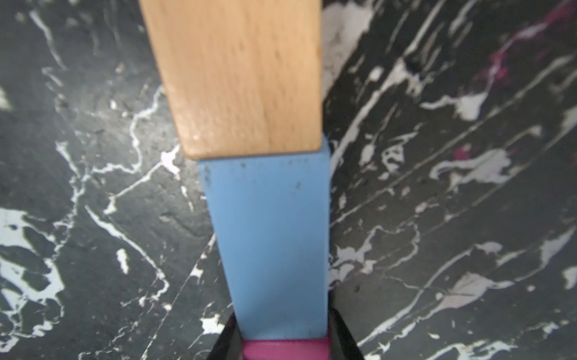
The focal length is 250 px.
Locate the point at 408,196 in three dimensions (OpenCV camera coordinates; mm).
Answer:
(35, 5, 72)

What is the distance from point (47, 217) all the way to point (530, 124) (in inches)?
5.54

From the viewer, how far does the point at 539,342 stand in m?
0.104

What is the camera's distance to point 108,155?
0.221 ft

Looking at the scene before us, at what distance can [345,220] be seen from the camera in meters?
0.076

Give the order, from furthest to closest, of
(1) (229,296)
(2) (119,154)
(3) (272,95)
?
(1) (229,296), (2) (119,154), (3) (272,95)

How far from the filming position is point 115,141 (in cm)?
6.6

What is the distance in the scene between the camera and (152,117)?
6.2 cm

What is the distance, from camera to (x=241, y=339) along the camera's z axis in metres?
0.080

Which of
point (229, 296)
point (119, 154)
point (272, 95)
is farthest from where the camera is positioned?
point (229, 296)

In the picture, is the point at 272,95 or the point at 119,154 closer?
the point at 272,95

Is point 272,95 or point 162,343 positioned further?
point 162,343

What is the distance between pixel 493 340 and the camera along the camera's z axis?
0.340ft

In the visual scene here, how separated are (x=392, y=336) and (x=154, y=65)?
0.124 metres

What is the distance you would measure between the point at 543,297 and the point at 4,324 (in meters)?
0.219

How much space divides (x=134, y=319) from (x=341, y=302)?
0.085 m

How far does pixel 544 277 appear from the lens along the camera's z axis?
86 mm

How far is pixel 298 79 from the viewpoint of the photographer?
4.5cm

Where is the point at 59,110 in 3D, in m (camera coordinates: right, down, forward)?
(-0.058, -0.016, 0.062)

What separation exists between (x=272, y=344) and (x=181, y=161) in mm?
62

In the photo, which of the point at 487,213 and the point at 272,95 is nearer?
the point at 272,95

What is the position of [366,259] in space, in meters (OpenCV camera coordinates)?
(0.027, 0.026, 0.084)
